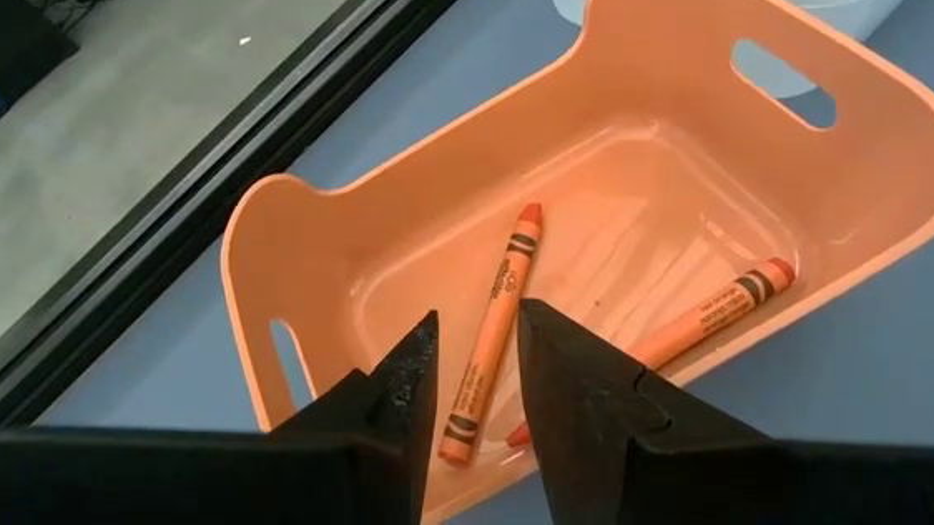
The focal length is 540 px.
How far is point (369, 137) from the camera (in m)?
0.24
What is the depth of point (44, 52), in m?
2.12
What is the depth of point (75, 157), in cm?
180.2
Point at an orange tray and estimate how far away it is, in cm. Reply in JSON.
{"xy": [379, 226], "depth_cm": 18.7}
